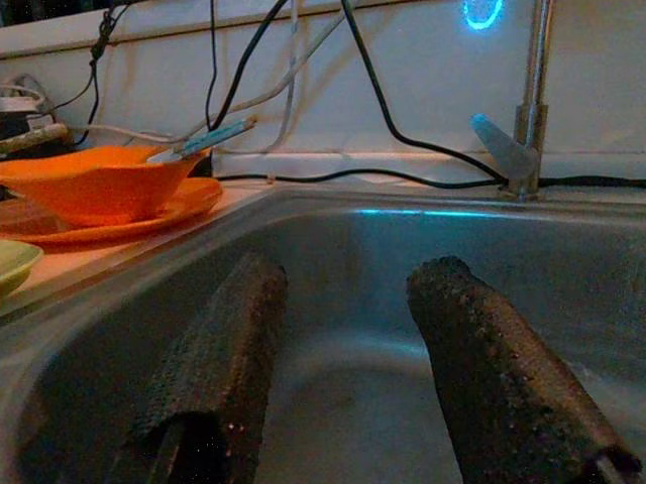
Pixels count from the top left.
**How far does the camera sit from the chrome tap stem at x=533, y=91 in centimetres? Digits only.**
35.7

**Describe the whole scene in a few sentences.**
Two dark, rough-textured gripper fingers extend over a stainless steel sink with a metal tap at its back right. On the counter to the left, an orange bowl sits on an orange plate, with part of a pale green dish at the edge of the view. Several black and white cables hang along the pale wall and run behind the sink.

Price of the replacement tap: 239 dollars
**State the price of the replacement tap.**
239 dollars

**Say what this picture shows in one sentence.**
A gripper with two dark, textured fingers reaches over a metal sink, with orange dishes on the counter to the left.

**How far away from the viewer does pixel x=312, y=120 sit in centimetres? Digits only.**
47.8

